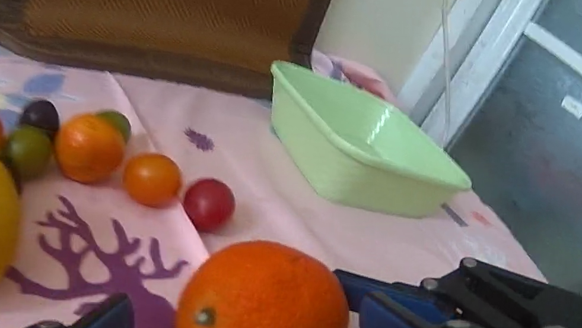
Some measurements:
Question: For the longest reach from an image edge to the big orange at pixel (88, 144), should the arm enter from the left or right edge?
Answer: Right

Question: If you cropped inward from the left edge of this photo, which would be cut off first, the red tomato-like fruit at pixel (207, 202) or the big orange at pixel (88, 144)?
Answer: The big orange

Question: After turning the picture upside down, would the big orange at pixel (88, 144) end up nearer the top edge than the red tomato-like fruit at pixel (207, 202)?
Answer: No

